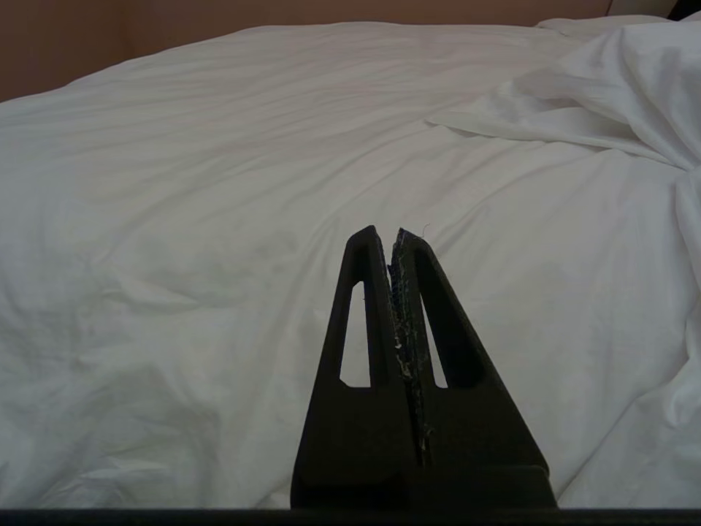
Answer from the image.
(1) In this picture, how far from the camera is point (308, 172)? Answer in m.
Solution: 0.465 meters
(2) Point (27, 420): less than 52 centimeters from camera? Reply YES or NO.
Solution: YES
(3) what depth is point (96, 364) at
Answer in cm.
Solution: 37.6 centimeters
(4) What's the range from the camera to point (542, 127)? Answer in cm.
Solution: 54.3 centimeters
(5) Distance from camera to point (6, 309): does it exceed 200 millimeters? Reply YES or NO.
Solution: YES
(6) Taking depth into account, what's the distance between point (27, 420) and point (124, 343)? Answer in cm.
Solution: 9.9 centimeters
